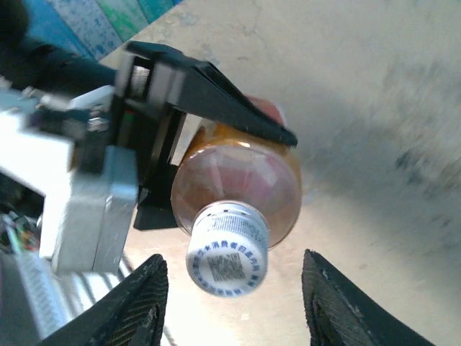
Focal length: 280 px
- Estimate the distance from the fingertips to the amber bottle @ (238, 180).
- The gap from the gripper tips to the amber bottle @ (238, 180) is around 1.8 inches.
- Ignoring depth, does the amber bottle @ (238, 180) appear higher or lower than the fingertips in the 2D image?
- In the 2D image, the amber bottle @ (238, 180) appears higher than the fingertips.
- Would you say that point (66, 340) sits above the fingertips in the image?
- No.
